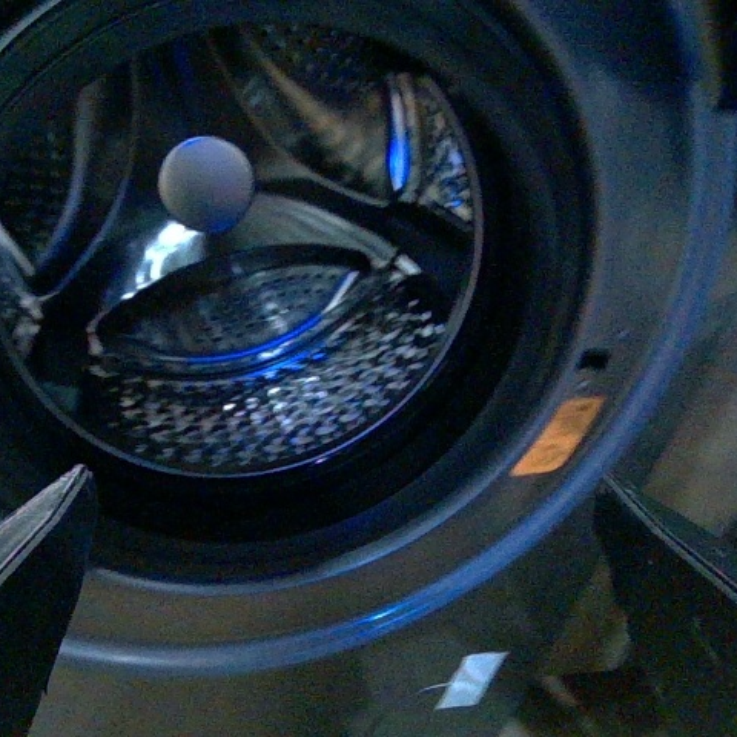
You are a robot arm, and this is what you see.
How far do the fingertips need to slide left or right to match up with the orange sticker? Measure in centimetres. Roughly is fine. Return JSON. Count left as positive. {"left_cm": -16}
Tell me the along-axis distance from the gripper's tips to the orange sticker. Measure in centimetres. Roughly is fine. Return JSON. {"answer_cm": 23}
